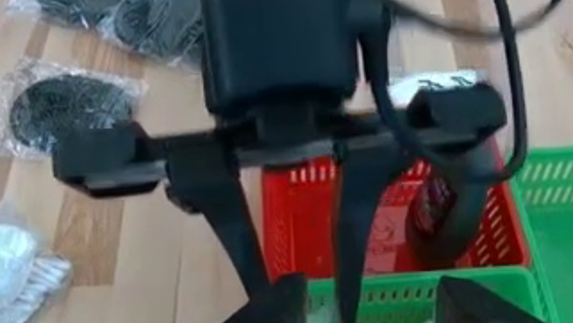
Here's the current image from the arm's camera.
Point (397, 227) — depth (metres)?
about 0.40 meters
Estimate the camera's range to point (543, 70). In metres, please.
about 0.48 meters
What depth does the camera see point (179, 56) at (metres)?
about 0.49 meters
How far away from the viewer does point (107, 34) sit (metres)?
about 0.51 meters
